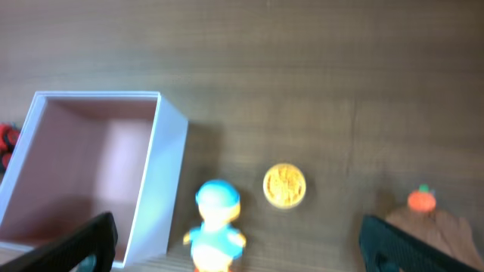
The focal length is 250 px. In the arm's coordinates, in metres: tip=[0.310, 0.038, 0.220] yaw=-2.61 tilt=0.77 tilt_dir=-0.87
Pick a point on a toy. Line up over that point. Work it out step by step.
Toy: pixel (217, 240)
Where the gripper would land: (268, 220)
Offset right in the picture ≈ -0.058 m
Offset up in the picture ≈ -0.022 m
Picture right, in the arm's axes = (cos(yaw), sin(yaw)) = (cos(-2.61), sin(-2.61)) = (-0.862, -0.507)
Picture up, in the arm's axes = (-sin(yaw), cos(yaw)) = (0.507, -0.862)
Move = offset right * picture right + offset up * picture up = -0.058 * (-0.862, -0.507) + (-0.022) * (0.507, -0.862) = (0.039, 0.048) m
Goal = tip + move = (0.310, 0.038) + (0.039, 0.048) = (0.349, 0.086) m
Distance to move = sqrt(0.039^2 + 0.048^2) = 0.062 m
Already lined up (within 0.02 m)? 0.062 >= 0.02, so no
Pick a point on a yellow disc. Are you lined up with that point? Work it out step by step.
Yellow disc: pixel (284, 181)
Where the gripper would land: (268, 220)
Offset right in the picture ≈ 0.021 m
Offset up in the picture ≈ 0.046 m
Picture right, in the arm's axes = (cos(yaw), sin(yaw)) = (cos(-2.61), sin(-2.61)) = (-0.862, -0.507)
Picture up, in the arm's axes = (-sin(yaw), cos(yaw)) = (0.507, -0.862)
Move = offset right * picture right + offset up * picture up = 0.021 * (-0.862, -0.507) + 0.046 * (0.507, -0.862) = (0.005, -0.050) m
Goal = tip + move = (0.310, 0.038) + (0.005, -0.050) = (0.315, -0.012) m
Distance to move = sqrt(0.005^2 + (-0.050)^2) = 0.050 m
Lined up (within 0.02 m)? 0.050 >= 0.02, so no
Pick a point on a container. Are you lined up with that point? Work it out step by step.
Container: pixel (94, 165)
Where the gripper would land: (268, 220)
Offset right in the picture ≈ -0.270 m
Offset up in the picture ≈ 0.079 m
Picture right, in the arm's axes = (cos(yaw), sin(yaw)) = (cos(-2.61), sin(-2.61)) = (-0.862, -0.507)
Picture up, in the arm's axes = (-sin(yaw), cos(yaw)) = (0.507, -0.862)
Move = offset right * picture right + offset up * picture up = -0.270 * (-0.862, -0.507) + 0.079 * (0.507, -0.862) = (0.273, 0.069) m
Goal = tip + move = (0.310, 0.038) + (0.273, 0.069) = (0.583, 0.107) m
Distance to move = sqrt(0.273^2 + 0.069^2) = 0.282 m
Lined up (within 0.02 m)? 0.282 >= 0.02, so no
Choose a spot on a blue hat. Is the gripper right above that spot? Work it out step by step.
Blue hat: pixel (217, 195)
Where the gripper would land: (268, 220)
Offset right in the picture ≈ -0.058 m
Offset up in the picture ≈ 0.028 m
Picture right, in the arm's axes = (cos(yaw), sin(yaw)) = (cos(-2.61), sin(-2.61)) = (-0.862, -0.507)
Picture up, in the arm's axes = (-sin(yaw), cos(yaw)) = (0.507, -0.862)
Move = offset right * picture right + offset up * picture up = -0.058 * (-0.862, -0.507) + 0.028 * (0.507, -0.862) = (0.064, 0.005) m
Goal = tip + move = (0.310, 0.038) + (0.064, 0.005) = (0.374, 0.043) m
Distance to move = sqrt(0.064^2 + 0.005^2) = 0.064 m
Lined up (within 0.02 m)? 0.064 >= 0.02, so no
